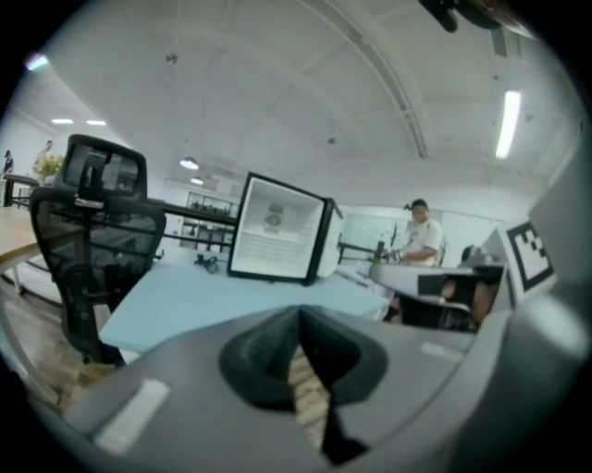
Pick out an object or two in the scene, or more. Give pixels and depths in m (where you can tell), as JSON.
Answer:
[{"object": "open fridge", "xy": [275, 229], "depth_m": 0.835}, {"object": "office chair", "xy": [97, 241]}, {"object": "table", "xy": [214, 290], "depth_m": 0.447}]

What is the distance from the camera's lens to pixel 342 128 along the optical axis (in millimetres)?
2071

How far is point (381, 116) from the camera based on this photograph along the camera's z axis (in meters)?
1.59

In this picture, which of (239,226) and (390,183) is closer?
(239,226)

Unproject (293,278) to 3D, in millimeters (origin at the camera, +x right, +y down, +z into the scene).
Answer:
(-16, 221, 704)

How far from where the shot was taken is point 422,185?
2104mm

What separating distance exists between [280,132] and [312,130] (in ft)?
2.09

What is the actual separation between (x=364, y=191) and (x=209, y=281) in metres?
3.29

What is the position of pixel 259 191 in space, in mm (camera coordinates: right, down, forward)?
(-198, -238, 710)

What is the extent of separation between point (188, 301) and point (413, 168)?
3.65m

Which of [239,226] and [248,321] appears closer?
[248,321]

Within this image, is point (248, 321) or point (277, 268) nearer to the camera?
point (248, 321)

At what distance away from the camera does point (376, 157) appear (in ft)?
8.50

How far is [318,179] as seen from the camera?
3662 mm

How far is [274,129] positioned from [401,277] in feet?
10.37

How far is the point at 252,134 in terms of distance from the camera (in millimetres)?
2521

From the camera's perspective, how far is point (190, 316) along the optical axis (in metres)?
0.28

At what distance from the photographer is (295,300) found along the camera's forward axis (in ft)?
1.77
